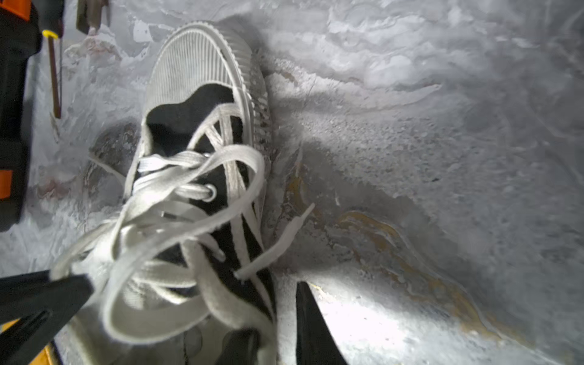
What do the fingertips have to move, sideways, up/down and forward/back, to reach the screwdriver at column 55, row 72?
left by 29.5 cm, up by 8.4 cm and forward by 22.5 cm

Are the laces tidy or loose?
The laces are loose, with loops and ends sticking out.

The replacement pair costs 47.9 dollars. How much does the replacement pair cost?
The replacement pair costs 47.9 dollars.

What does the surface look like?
It is a grey, marbled surface with white swirls and some yellowish-brown streaks.

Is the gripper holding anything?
Nothing clearly visible in its grip

